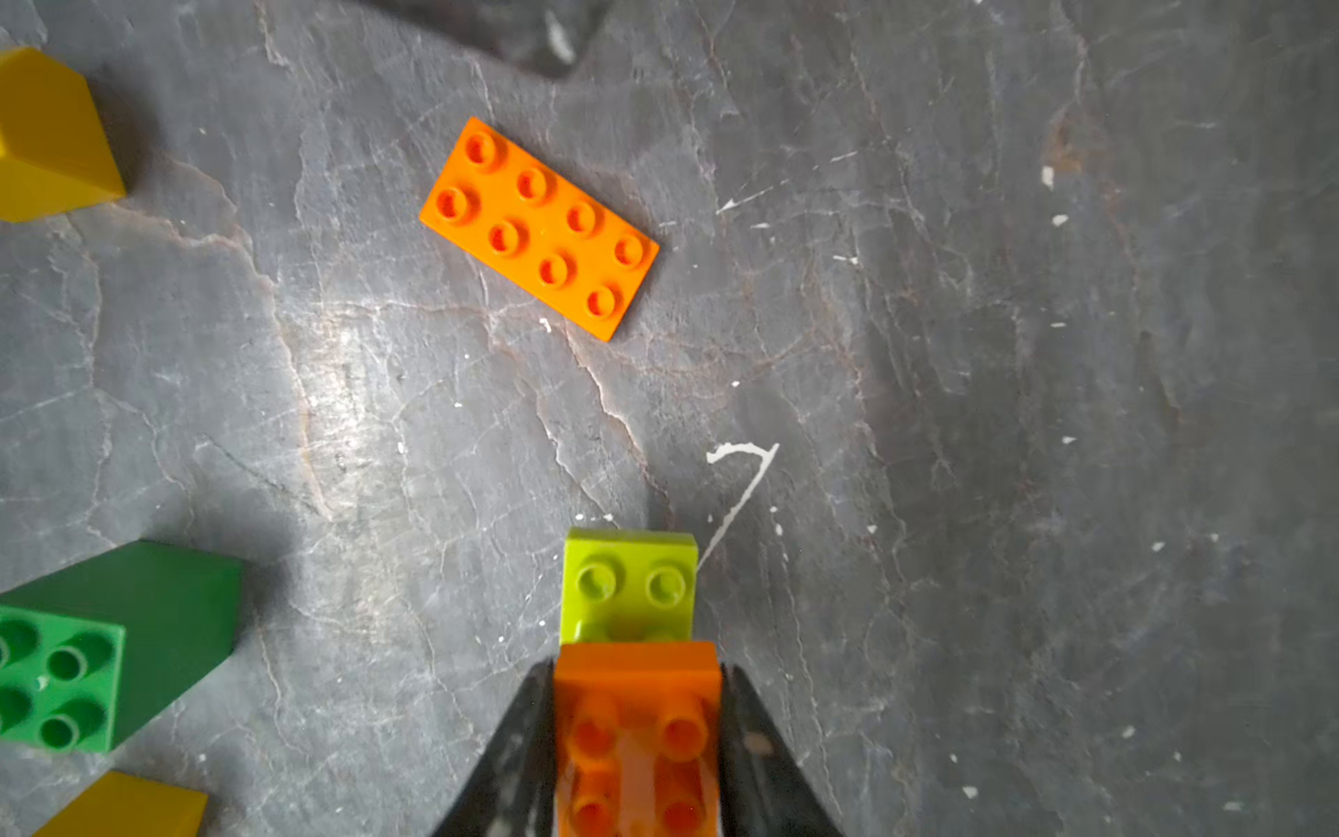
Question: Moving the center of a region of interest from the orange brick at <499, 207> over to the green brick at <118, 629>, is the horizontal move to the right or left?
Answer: left

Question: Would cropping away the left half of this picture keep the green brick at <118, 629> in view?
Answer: no

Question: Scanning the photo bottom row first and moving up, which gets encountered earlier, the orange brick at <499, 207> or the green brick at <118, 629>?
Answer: the green brick

